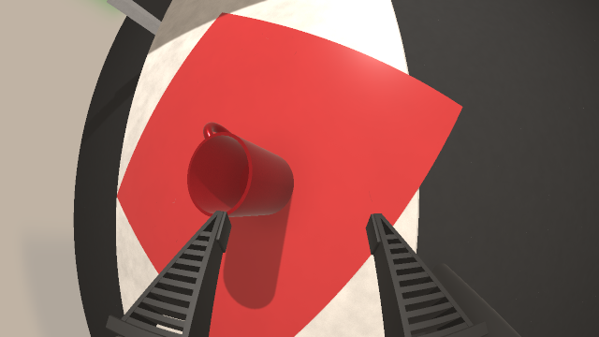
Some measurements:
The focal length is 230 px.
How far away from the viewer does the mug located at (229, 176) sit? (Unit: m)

About 0.245 meters.

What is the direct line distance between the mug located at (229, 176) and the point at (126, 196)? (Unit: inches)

Estimated: 11.8 inches.

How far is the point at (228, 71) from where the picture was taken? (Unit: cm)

That's 30.7 centimeters.

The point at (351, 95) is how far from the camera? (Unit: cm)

It's about 23.8 centimeters away.

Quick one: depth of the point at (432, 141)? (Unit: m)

Approximately 0.201 meters.

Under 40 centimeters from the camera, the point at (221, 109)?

Yes.

